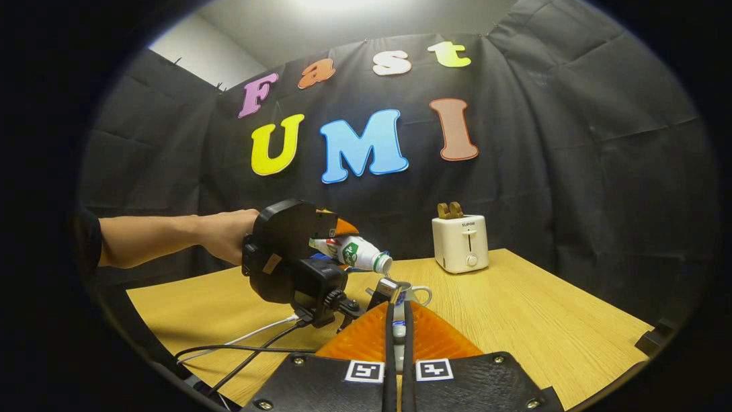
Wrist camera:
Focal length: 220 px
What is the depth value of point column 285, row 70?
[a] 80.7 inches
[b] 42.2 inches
[b]

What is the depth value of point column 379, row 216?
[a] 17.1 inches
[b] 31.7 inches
[b]

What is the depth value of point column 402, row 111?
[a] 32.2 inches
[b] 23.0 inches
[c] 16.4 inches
[a]

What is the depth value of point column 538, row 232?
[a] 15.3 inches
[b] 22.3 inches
[b]

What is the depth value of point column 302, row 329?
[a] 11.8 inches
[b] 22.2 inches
[a]

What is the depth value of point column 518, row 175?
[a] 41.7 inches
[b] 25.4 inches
[b]

